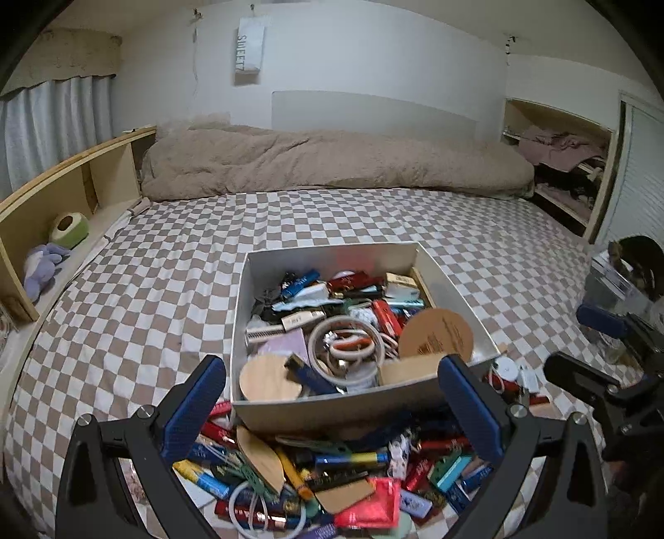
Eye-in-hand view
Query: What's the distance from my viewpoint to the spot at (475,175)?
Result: 37.9in
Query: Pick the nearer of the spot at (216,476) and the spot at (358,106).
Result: the spot at (216,476)
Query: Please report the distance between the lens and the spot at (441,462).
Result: 9.1in
